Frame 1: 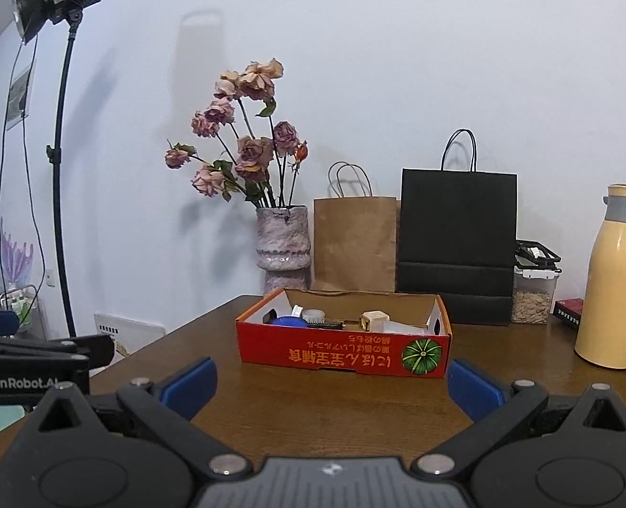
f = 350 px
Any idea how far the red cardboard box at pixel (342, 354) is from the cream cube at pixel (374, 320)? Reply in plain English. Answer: Going straight from the red cardboard box at pixel (342, 354) to the cream cube at pixel (374, 320) covers 6.9 inches.
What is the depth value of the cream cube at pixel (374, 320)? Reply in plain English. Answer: Measured from the camera, the cream cube at pixel (374, 320) is 25.9 inches away.
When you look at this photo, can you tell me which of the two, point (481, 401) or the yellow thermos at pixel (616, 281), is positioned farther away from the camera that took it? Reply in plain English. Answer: Of the two, point (481, 401) and the yellow thermos at pixel (616, 281), the farther is the yellow thermos at pixel (616, 281).
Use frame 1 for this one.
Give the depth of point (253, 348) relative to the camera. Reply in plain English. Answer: Looking through the camera, point (253, 348) is about 21.2 inches away.
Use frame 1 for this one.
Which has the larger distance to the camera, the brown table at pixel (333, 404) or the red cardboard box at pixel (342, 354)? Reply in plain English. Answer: Seen from the camera, of the brown table at pixel (333, 404) and the red cardboard box at pixel (342, 354) the further one is the red cardboard box.
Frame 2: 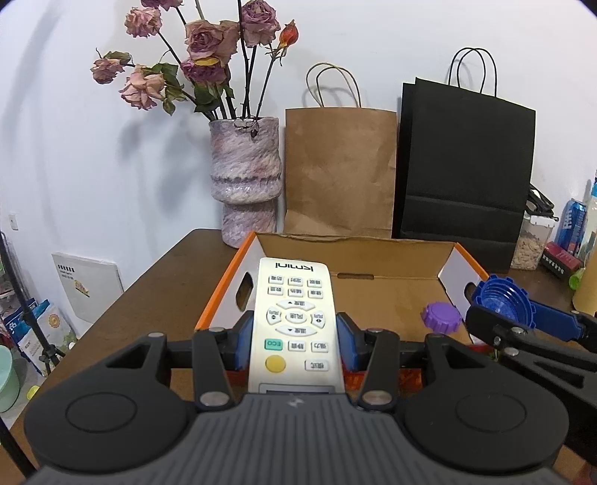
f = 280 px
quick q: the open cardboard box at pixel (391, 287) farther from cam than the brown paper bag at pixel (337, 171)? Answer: no
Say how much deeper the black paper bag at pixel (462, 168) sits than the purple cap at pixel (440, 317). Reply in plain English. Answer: How much farther the black paper bag at pixel (462, 168) is than the purple cap at pixel (440, 317) from the camera: 3.1 inches.
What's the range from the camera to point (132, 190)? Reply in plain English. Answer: Measured from the camera, point (132, 190) is 24.9 inches away.
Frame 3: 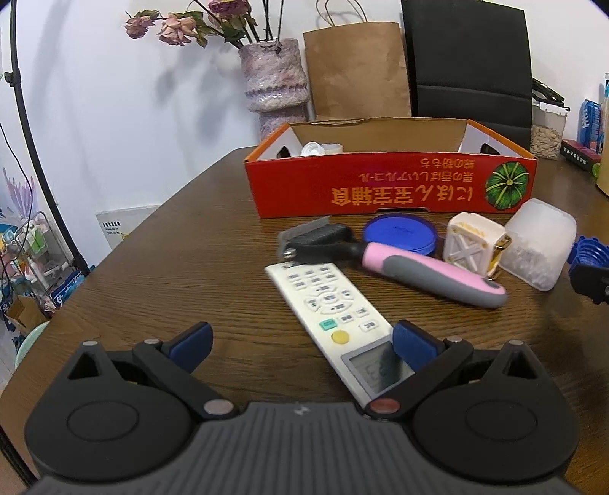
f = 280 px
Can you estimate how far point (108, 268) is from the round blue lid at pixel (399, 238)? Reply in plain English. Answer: The distance separating the round blue lid at pixel (399, 238) and point (108, 268) is roughly 13.0 inches.
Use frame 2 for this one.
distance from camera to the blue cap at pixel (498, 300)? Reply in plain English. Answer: Measured from the camera, the blue cap at pixel (498, 300) is 6.2 inches away.
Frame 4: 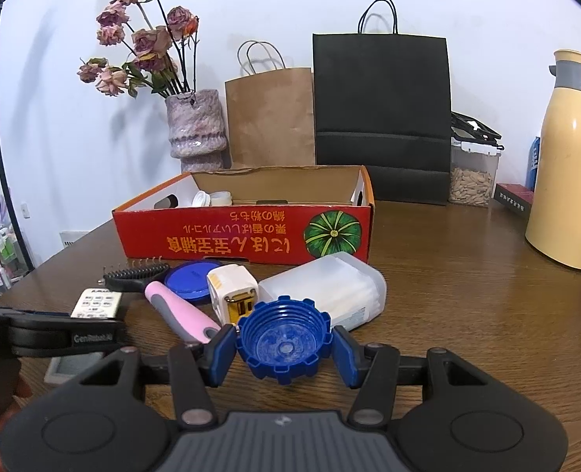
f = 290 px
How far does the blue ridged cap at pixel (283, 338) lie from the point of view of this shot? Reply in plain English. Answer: In this image, the depth of the blue ridged cap at pixel (283, 338) is roughly 5.5 inches.
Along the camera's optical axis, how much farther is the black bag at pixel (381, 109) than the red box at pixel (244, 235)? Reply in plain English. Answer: The front-to-back separation from the red box at pixel (244, 235) back to the black bag at pixel (381, 109) is 6.3 inches.
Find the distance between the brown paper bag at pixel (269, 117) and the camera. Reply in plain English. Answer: Looking through the camera, the brown paper bag at pixel (269, 117) is about 22.6 inches away.
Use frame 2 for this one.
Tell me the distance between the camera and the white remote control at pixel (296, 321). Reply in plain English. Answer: The scene depth at the white remote control at pixel (296, 321) is 5.6 inches.
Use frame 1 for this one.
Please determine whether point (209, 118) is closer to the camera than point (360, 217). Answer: yes
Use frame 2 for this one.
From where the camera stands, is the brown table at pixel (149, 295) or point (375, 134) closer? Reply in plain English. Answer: Between the brown table at pixel (149, 295) and point (375, 134), the one closer to the camera is the brown table at pixel (149, 295).
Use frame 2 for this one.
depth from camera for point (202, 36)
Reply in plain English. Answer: From where the picture was taken, point (202, 36) is about 10.5 inches away.
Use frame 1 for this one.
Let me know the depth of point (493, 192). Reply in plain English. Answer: From the lens, point (493, 192) is about 25.8 inches away.
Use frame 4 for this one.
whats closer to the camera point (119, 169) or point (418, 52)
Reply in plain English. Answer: Looking at point (119, 169) and point (418, 52), what sits nearer the lens is point (418, 52).
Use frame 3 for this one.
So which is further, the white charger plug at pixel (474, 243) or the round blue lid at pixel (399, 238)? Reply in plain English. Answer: Depth comparison of the white charger plug at pixel (474, 243) and the round blue lid at pixel (399, 238): the farther is the round blue lid.
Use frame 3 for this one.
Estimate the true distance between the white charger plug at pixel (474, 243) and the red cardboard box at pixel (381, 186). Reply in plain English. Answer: The distance separating the white charger plug at pixel (474, 243) and the red cardboard box at pixel (381, 186) is roughly 4.7 inches.
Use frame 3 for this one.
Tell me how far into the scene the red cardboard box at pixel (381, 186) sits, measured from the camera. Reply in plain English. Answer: The z-distance from the camera to the red cardboard box at pixel (381, 186) is 10.8 inches.
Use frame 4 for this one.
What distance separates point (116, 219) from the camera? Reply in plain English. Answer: In camera coordinates, point (116, 219) has a depth of 13.4 inches.
